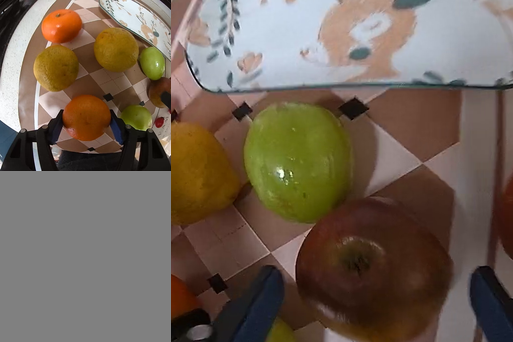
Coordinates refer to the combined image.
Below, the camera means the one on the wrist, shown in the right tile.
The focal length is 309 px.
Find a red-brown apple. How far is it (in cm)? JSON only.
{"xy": [374, 269], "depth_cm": 10.2}
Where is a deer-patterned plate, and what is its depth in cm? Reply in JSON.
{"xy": [386, 1], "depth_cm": 17.3}
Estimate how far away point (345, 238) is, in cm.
10.7
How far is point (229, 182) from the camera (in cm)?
16.9
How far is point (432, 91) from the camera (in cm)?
16.5
